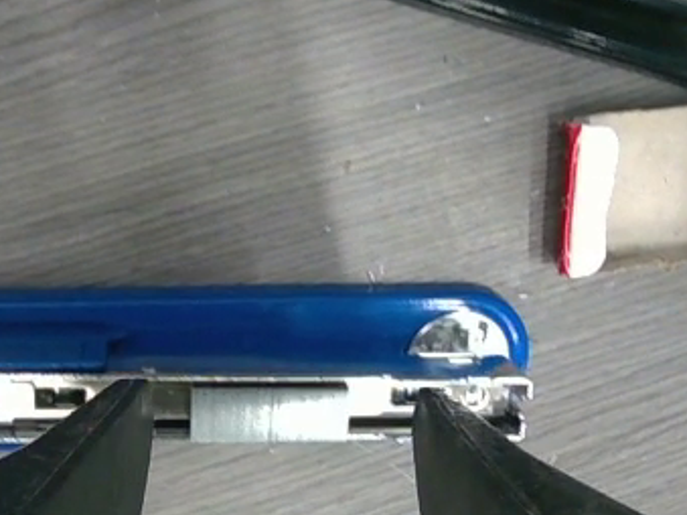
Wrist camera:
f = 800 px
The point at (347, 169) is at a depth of 19.1 centimeters.
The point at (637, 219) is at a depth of 21.3 centimeters.
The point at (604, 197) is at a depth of 19.7 centimeters.
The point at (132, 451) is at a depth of 13.0 centimeters.
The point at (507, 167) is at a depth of 20.1 centimeters.
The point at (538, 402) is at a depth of 22.2 centimeters.
